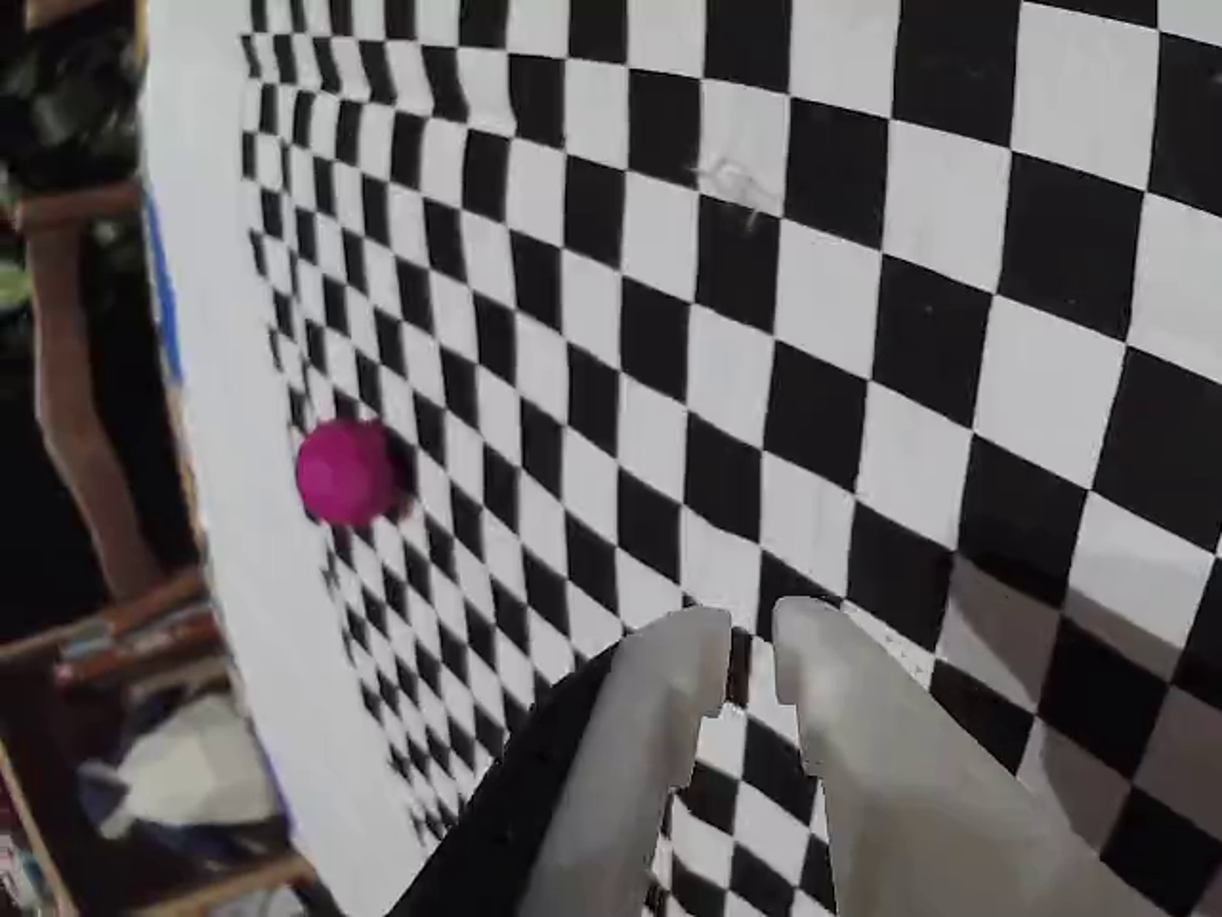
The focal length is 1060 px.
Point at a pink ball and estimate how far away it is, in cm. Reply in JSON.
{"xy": [346, 472], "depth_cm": 29.2}
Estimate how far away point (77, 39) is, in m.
0.776
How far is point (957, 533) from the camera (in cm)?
14.9
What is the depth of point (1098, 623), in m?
0.133
